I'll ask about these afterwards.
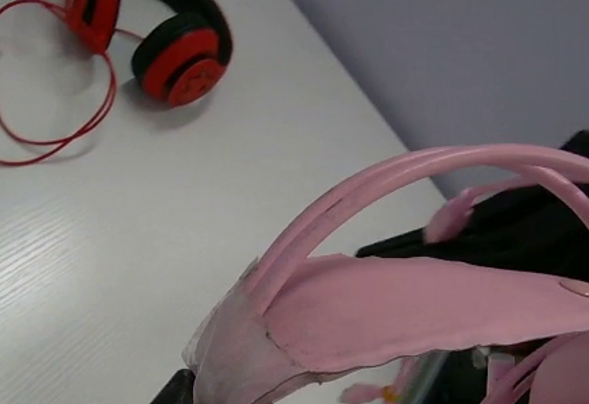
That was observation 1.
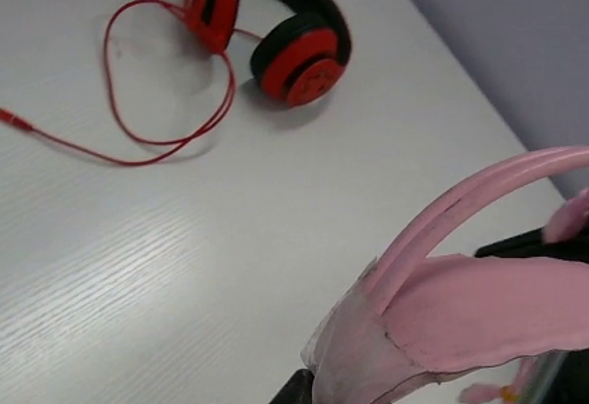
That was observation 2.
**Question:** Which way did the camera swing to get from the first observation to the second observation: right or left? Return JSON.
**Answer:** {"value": "left"}

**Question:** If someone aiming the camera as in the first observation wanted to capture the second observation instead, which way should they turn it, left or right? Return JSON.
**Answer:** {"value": "left"}

